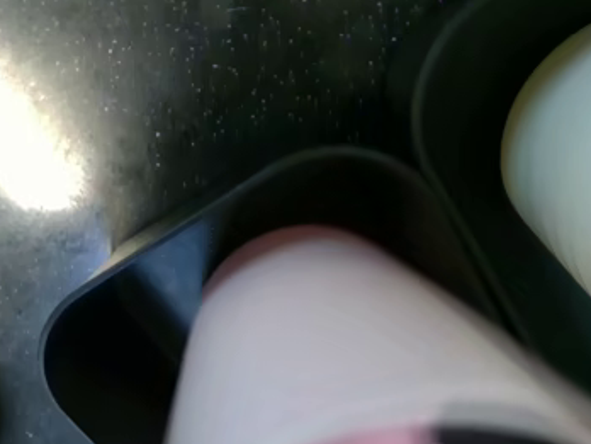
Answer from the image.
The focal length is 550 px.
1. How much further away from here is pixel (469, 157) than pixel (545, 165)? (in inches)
~1.0 inches.
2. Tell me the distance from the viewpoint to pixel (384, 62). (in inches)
~5.4 inches.
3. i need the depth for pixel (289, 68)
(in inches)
~5.2 inches.
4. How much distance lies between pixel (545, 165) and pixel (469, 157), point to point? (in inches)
~1.0 inches.
